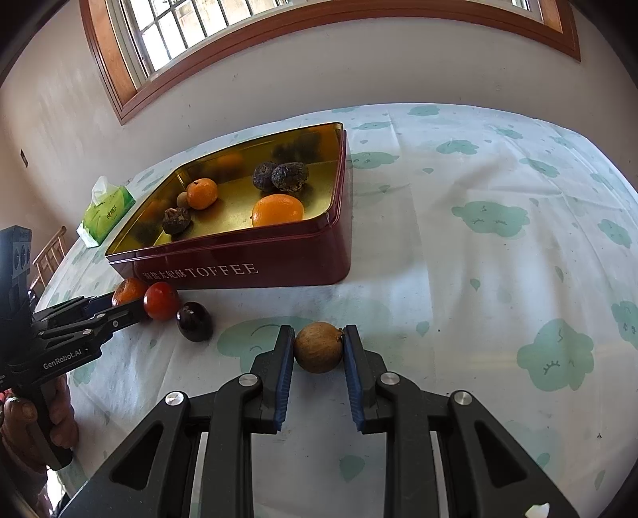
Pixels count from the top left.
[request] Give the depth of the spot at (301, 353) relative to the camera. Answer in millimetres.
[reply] 112 mm
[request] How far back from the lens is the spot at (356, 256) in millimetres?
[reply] 169 mm
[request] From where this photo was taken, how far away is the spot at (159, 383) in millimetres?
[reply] 136 mm
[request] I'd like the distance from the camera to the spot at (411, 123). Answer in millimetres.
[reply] 321 mm
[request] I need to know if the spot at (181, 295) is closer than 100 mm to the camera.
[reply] No
